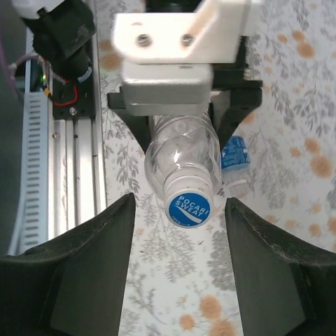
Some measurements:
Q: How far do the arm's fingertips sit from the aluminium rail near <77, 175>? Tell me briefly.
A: Around 0.343 m, I'd say.
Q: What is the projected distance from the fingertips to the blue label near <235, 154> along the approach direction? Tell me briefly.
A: 0.202 m more.
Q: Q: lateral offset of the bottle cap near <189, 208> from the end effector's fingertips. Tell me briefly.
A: 0.005 m to the right, more or less.
